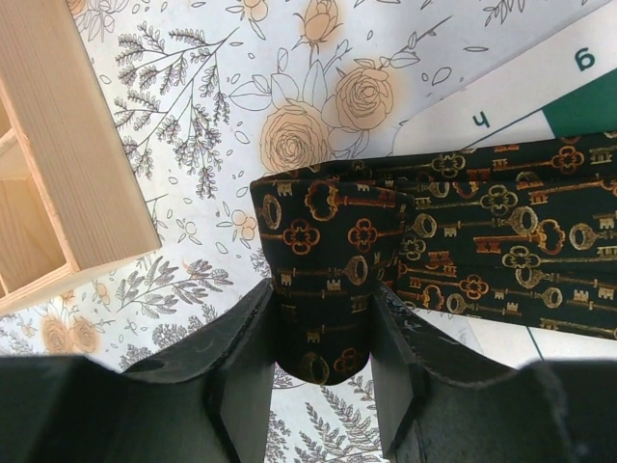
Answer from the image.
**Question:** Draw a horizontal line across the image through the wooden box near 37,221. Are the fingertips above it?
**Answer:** No

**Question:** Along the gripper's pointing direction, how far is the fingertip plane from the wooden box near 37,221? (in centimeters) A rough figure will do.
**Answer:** 10 cm

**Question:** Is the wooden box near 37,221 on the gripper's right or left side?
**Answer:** Left

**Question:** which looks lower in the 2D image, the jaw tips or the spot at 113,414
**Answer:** The spot at 113,414

